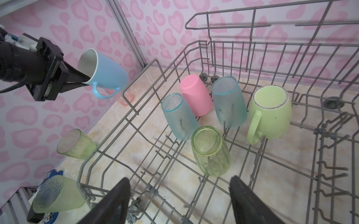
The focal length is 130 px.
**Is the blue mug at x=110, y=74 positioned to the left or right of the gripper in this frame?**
Left.

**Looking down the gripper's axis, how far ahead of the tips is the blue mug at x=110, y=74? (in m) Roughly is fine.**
Roughly 0.27 m.

